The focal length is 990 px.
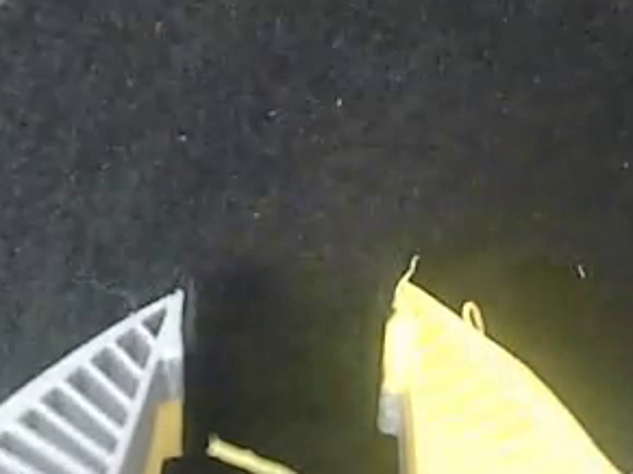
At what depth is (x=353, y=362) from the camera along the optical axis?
14.0 centimetres

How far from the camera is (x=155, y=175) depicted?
137mm

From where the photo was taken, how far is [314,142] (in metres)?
0.141

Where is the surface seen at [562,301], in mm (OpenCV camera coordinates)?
(36, 9, 144)

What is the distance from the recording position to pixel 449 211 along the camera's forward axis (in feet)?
0.469

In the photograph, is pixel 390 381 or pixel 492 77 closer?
pixel 390 381

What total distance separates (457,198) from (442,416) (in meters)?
0.044

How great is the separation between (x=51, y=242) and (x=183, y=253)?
18 millimetres

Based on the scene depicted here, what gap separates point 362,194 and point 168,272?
30mm

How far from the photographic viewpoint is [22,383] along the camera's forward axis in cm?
13.3

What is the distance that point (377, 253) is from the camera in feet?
0.463

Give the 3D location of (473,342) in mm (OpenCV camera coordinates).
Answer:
(18, 12, 117)

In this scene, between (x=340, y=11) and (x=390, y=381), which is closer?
(x=390, y=381)

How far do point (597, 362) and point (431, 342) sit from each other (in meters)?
0.038

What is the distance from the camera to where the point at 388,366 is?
0.120 m

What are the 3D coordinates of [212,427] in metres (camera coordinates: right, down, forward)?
(-0.014, 0.026, 0.136)

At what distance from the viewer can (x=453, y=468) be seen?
0.328ft

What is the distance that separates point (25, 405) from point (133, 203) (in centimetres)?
3.9

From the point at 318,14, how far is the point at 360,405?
0.056 m

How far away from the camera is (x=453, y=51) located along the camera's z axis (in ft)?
0.475

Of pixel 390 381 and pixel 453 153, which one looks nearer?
pixel 390 381
